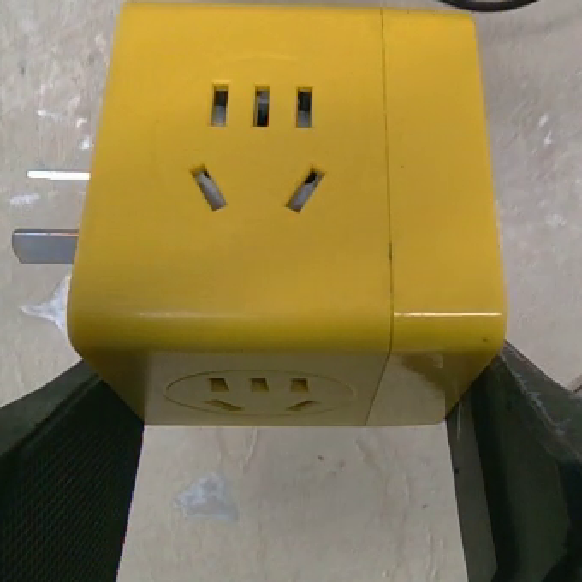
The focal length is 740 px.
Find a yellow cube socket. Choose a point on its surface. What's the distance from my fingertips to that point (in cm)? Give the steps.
Where the fingertips would meet: pixel (310, 333), depth: about 14.8 cm
Yellow cube socket: pixel (286, 300), depth: about 9.6 cm
Ahead = object depth - fingertip depth = 9.6 - 14.8 = -5.2 cm
Right of the fingertips: about 0.0 cm
Down from the fingertips: about -1.3 cm
Total distance = sqrt(ahead^2 + right^2 + down^2) = sqrt((-5.2)^2 + 0.0^2 + (-1.3)^2) = 5.4 cm
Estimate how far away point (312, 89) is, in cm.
10.9
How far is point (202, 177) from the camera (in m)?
0.103
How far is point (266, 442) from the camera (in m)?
0.203
